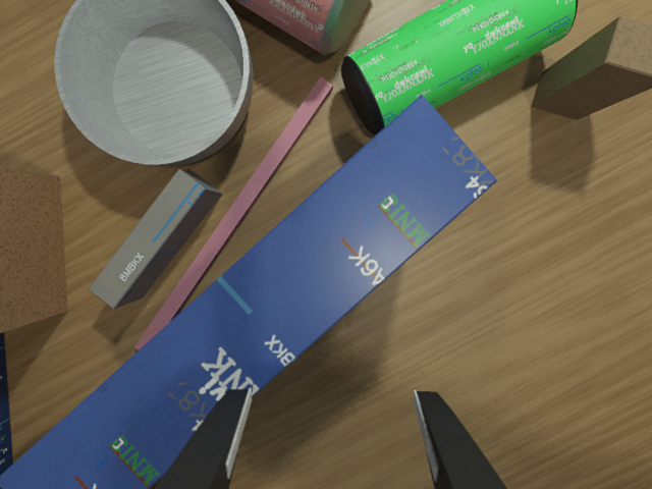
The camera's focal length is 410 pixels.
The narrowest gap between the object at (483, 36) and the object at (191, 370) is 0.01 m.
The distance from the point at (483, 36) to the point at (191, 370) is 0.23 m.
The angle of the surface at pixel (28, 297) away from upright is 0°.
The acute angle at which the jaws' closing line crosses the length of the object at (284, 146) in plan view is 55°.
